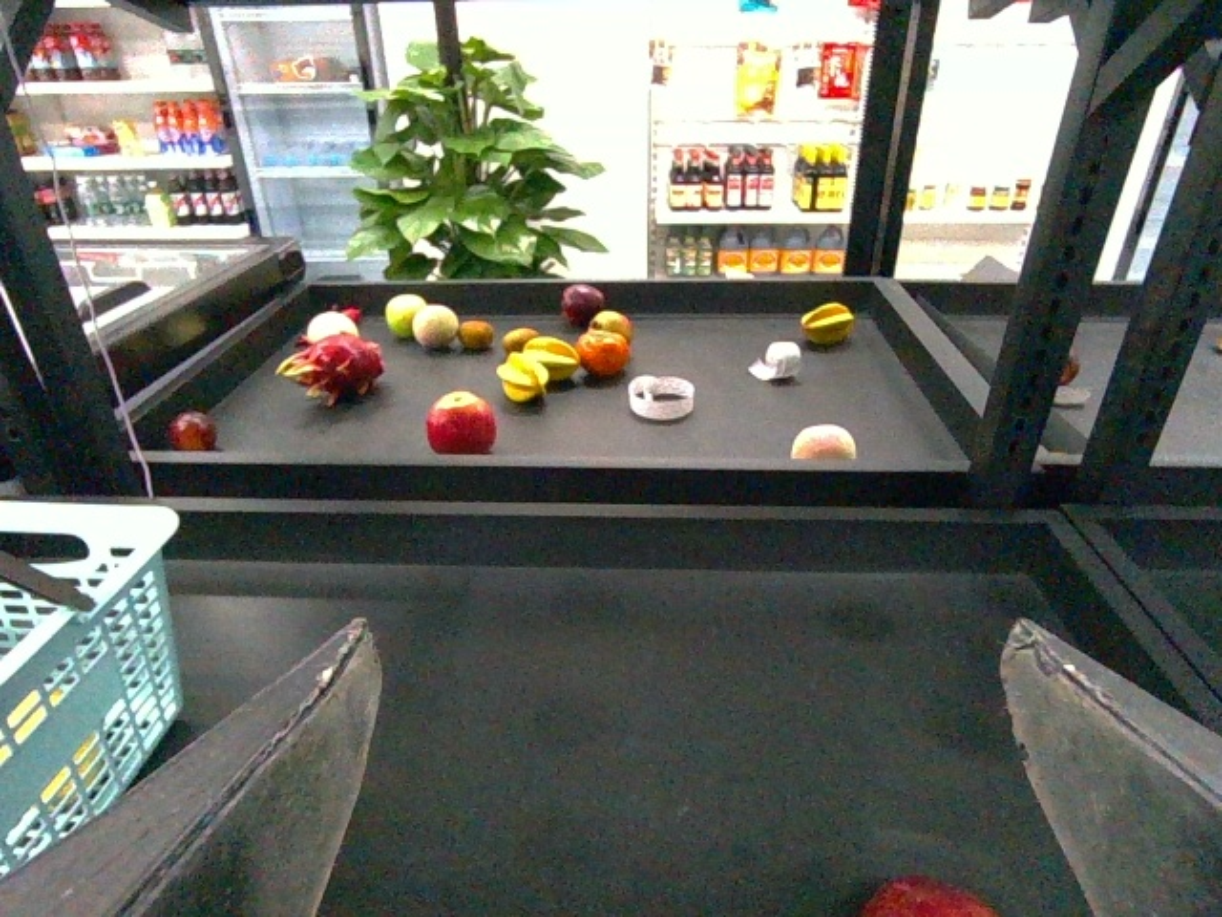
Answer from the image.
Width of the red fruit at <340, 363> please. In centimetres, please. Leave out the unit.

9.1

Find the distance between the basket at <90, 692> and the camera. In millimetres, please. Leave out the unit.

527

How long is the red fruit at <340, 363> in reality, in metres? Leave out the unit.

0.131

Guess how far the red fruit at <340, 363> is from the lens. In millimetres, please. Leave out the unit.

1164

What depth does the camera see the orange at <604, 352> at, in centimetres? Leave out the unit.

122.9

